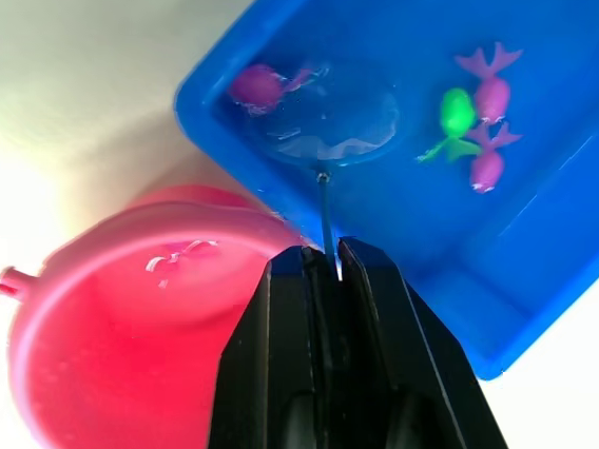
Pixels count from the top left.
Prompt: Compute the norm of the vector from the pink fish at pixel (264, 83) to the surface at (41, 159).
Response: ~107 millimeters

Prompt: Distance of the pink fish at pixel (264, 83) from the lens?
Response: ~177 millimeters

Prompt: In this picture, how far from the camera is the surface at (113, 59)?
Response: ~182 millimeters

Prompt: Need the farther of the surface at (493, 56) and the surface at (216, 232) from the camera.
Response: the surface at (493, 56)

